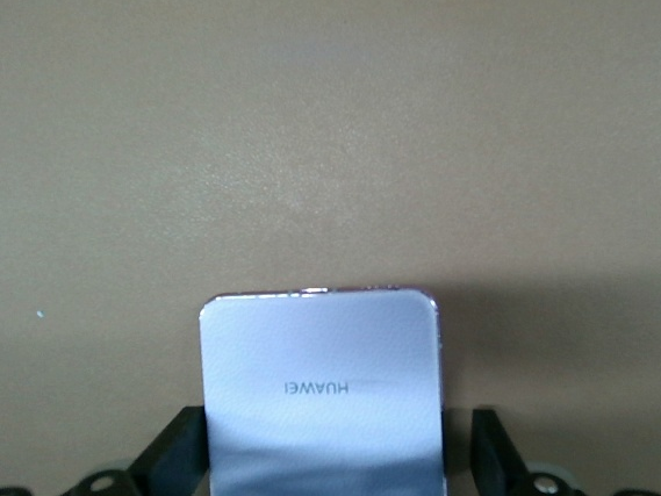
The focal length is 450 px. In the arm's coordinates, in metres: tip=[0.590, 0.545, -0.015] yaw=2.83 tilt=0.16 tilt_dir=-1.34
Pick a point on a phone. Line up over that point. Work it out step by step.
Phone: pixel (324, 407)
Where the gripper would land: (345, 420)
Error right in the picture ≈ -0.001 m
Error up in the picture ≈ 0.014 m
Picture right, in the arm's axes = (cos(yaw), sin(yaw)) = (cos(2.83), sin(2.83)) = (-0.952, 0.307)
Picture up, in the arm's axes = (-sin(yaw), cos(yaw)) = (-0.307, -0.952)
Move = error right × picture right + error up × picture up = -0.001 × (-0.952, 0.307) + 0.014 × (-0.307, -0.952) = (-0.003, -0.014) m
Goal = tip + move = (0.590, 0.545) + (-0.003, -0.014) = (0.587, 0.531) m
Length of the move = √((-0.003)² + (-0.014)²) = 0.014 m
Already lined up (within 0.02 m)? 0.014 < 0.02, so yes
